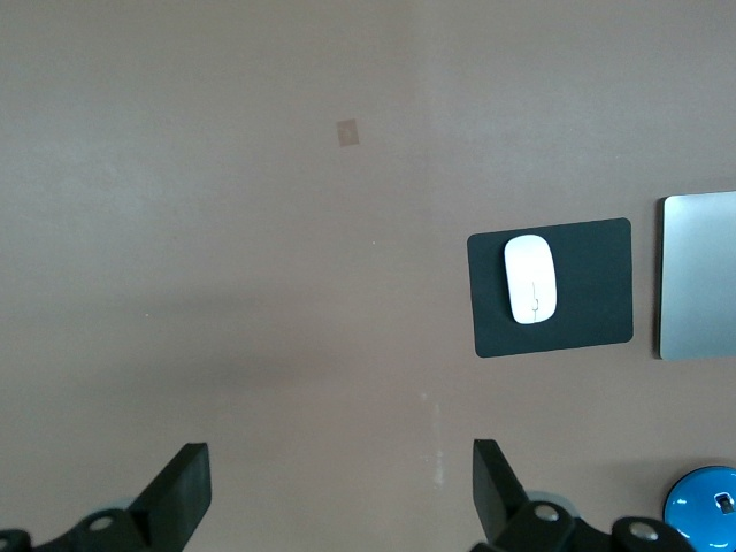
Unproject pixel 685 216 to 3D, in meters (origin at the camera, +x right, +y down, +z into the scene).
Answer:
(0.391, -0.080, 0.549)

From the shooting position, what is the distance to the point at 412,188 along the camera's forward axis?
54.8 centimetres

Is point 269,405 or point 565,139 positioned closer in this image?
point 565,139

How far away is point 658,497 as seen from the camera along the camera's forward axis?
24.44 inches

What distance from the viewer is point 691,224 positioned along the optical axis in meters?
0.550

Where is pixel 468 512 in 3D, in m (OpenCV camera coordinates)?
(0.137, 0.327, 0.625)

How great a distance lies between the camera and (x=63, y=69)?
52.4 centimetres

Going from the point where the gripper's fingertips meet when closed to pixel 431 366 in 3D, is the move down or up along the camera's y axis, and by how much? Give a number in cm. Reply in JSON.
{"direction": "down", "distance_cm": 5.0}

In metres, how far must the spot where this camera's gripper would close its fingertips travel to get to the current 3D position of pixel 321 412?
0.453

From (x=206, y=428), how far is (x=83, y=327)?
20.9cm

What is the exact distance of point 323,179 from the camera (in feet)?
1.792

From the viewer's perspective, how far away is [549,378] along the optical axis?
590mm

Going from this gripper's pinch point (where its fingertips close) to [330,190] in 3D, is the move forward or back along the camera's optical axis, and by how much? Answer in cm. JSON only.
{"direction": "forward", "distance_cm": 38.4}

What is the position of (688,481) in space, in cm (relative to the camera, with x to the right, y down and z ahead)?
(43.3, 27.4, 60.4)

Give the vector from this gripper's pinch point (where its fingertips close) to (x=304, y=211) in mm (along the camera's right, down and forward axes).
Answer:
(-73, -149, 388)

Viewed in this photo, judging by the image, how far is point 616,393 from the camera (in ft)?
1.949

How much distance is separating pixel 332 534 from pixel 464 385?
11.29 inches

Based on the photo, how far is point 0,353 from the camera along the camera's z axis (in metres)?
0.586

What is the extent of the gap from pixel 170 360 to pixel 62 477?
239 mm

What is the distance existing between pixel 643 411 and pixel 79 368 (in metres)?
0.759

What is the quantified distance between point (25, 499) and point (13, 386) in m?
0.167

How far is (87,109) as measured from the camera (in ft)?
1.746

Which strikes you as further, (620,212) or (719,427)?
(719,427)

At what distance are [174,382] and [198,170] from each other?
279 mm
